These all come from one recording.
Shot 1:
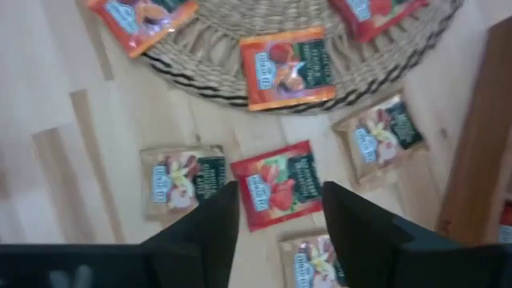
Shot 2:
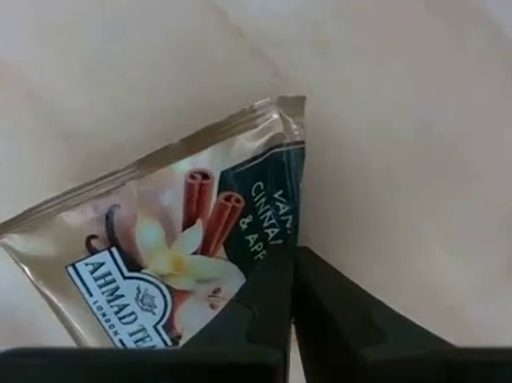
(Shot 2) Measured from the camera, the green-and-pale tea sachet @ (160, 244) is 10.0 cm away.
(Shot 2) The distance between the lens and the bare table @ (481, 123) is 10.0 cm.
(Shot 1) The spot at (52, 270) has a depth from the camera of 3.7 cm.
